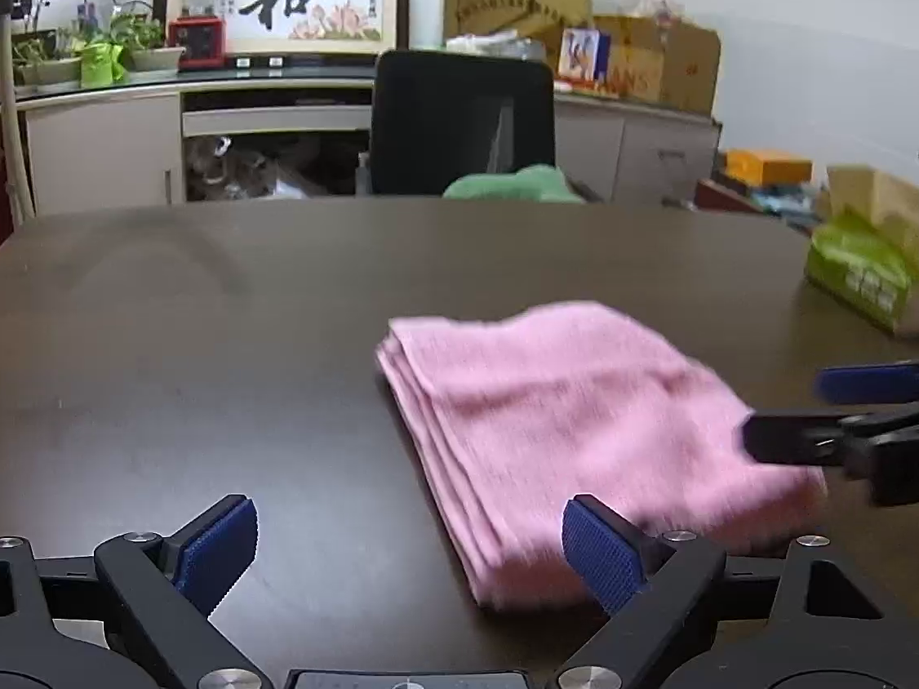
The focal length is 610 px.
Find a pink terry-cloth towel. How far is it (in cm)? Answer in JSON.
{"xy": [526, 413], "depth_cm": 24.9}
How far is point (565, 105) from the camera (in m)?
1.59
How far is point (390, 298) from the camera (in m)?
0.40
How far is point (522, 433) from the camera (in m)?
0.24
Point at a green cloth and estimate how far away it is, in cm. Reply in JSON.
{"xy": [540, 181], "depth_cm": 129.4}
